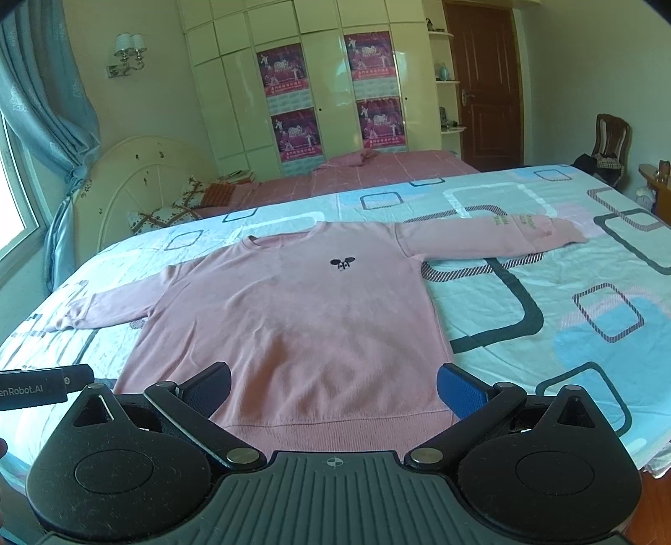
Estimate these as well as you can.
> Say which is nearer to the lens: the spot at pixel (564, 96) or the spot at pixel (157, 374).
the spot at pixel (157, 374)
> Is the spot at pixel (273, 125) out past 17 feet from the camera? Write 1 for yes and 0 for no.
0
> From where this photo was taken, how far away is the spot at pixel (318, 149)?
8.6 feet
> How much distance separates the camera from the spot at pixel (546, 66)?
6.6 feet
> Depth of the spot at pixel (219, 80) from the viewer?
7.1 feet
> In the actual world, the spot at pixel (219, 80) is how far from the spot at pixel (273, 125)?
2.3 feet
